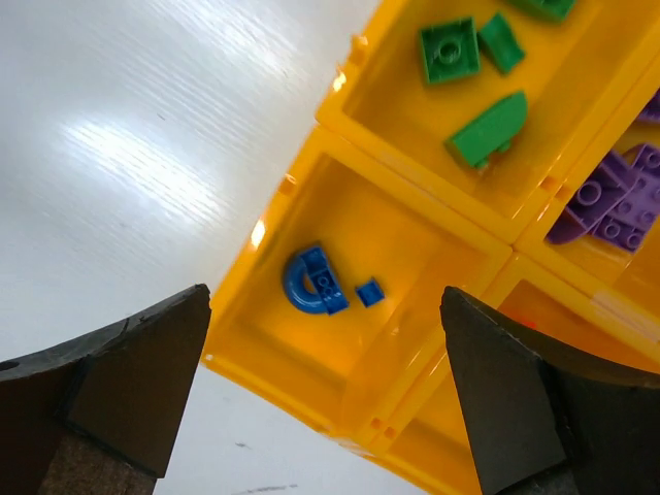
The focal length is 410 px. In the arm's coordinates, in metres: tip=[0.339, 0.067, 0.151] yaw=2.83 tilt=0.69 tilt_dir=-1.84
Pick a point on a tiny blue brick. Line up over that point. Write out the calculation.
Tiny blue brick: pixel (369, 293)
Where the gripper would land: (339, 235)
Error right in the picture: about 0.021 m
Error up in the picture: about -0.040 m
Picture right, in the arm's axes = (cos(yaw), sin(yaw)) = (cos(2.83), sin(2.83)) = (-0.952, 0.307)
Picture up, in the arm's axes = (-sin(yaw), cos(yaw)) = (-0.307, -0.952)
Move = error right * picture right + error up * picture up = 0.021 * (-0.952, 0.307) + (-0.040) * (-0.307, -0.952) = (-0.008, 0.045) m
Goal = tip + move = (0.339, 0.067) + (-0.008, 0.045) = (0.331, 0.112) m
Distance to move = sqrt((-0.008)^2 + 0.045^2) = 0.046 m
Already lined up (within 0.02 m)? 0.046 >= 0.02, so no
